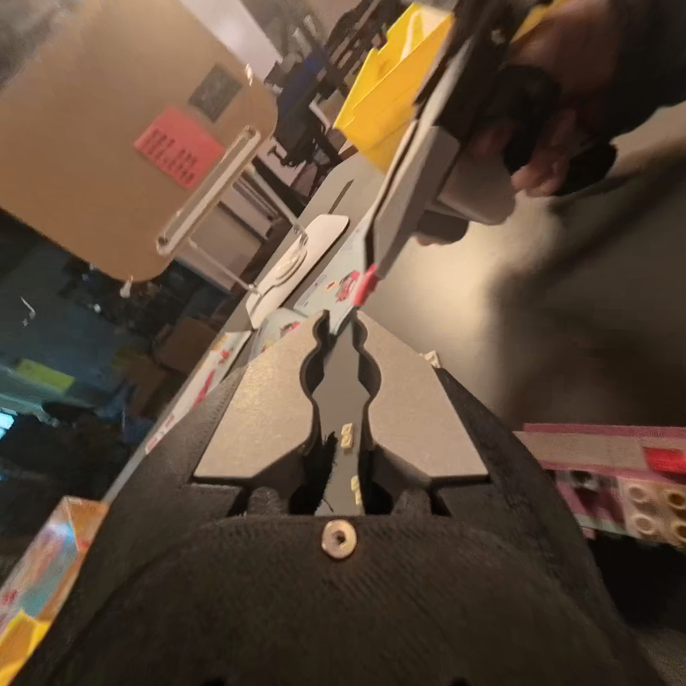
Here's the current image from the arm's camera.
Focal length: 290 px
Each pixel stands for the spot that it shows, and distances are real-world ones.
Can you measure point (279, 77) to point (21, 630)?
roughly 281.7 cm

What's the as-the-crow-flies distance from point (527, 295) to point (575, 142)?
Straight line: 8.1 cm.

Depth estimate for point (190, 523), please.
Estimated at 5.6 cm.

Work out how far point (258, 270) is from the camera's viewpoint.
Roughly 350.1 cm from the viewpoint.

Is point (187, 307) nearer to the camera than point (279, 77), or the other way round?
Point (279, 77) is closer to the camera.

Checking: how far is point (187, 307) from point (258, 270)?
Just about 127.2 cm.

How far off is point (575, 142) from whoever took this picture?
Its depth is about 15.2 cm.

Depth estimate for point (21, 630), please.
15.5 cm or so.

